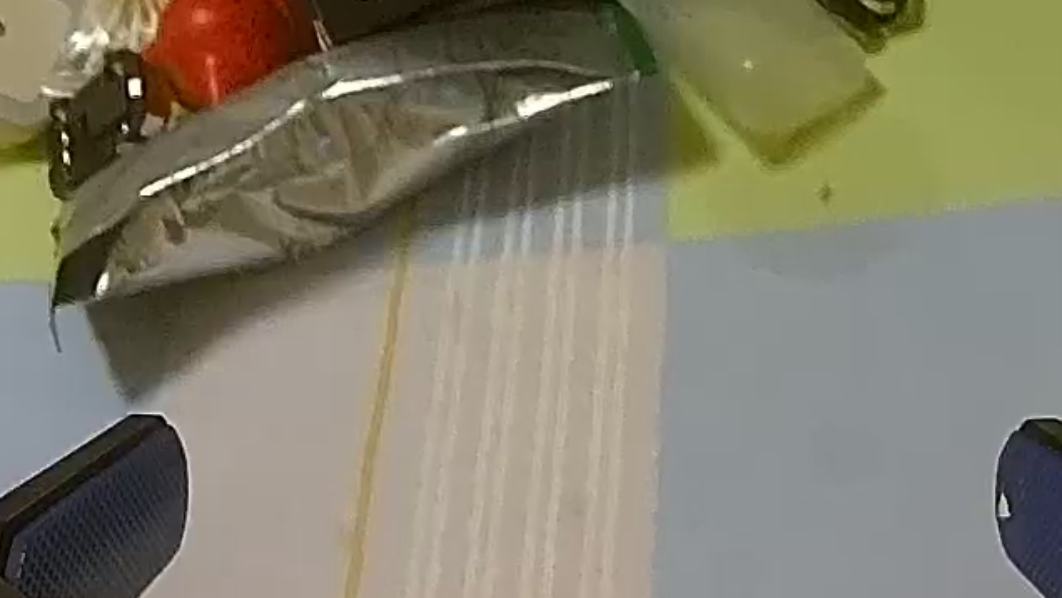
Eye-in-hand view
> Of the two sideways gaps around the red toy, is the gap to the left border the larger one?
no
> Suppose a fan blew on the red toy from the side that faces away from the centre of the picture. Which way would it get pushed, right or left?
right
> If this photo were flipped upside down, would the silver foil pouch appear above the red toy?
yes
